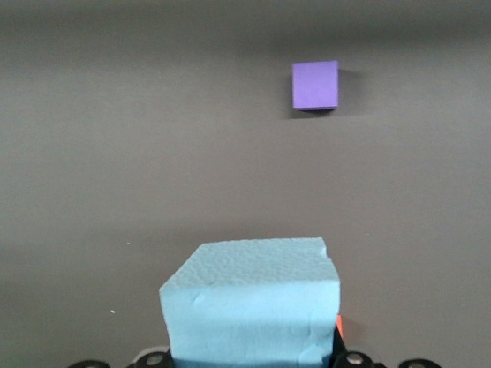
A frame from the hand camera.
Operator: to bring the purple block at x=314, y=78 to the light blue block at x=252, y=304, closer to camera or farther from camera?
(A) farther (B) closer
Robot: (B) closer
Operator: With an aperture of 3 centimetres, is the gripper wide enough for the purple block at x=314, y=78?
(A) Yes (B) No
Robot: (B) No
